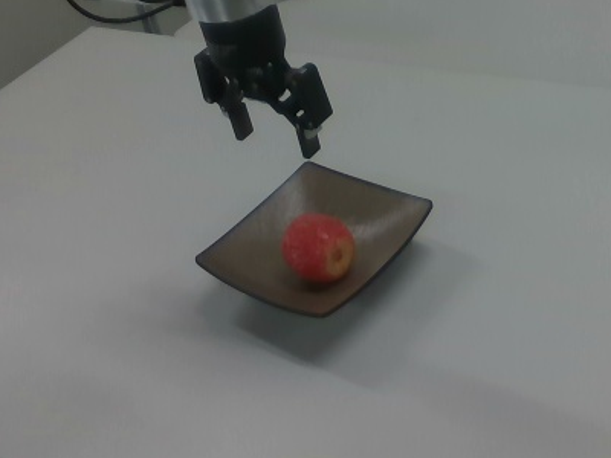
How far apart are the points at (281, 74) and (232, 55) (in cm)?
5.1
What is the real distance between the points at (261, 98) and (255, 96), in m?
0.008
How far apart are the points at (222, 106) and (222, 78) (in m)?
0.030
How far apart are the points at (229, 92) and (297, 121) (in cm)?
8.0
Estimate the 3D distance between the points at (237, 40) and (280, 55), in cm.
4.9
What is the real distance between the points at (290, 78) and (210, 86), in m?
0.122
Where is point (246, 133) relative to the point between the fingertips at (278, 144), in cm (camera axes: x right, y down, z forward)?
-3.7, -1.1, 2.2
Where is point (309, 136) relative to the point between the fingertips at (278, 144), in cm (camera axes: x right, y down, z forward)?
3.6, -0.9, -4.9
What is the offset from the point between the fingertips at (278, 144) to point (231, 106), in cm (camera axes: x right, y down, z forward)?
-4.8, -4.0, -0.9
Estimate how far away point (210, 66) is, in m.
0.940
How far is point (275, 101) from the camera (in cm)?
89.4
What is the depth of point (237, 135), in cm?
97.5
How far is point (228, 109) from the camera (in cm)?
95.5
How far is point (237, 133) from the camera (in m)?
0.974
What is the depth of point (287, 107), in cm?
89.9
